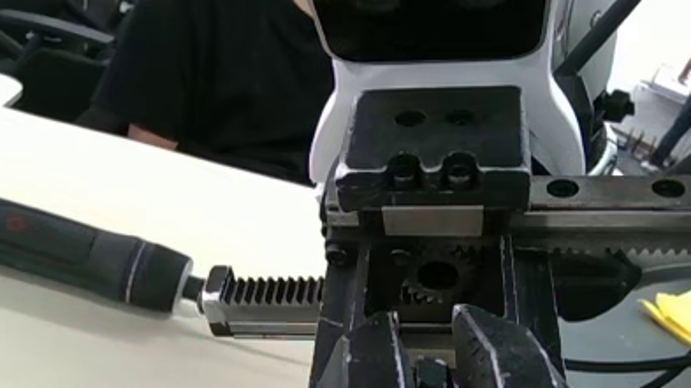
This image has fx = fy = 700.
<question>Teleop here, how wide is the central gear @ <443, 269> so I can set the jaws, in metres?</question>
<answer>roughly 0.014 metres</answer>
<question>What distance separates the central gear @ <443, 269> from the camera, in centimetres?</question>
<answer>Approximately 14.0 centimetres.</answer>
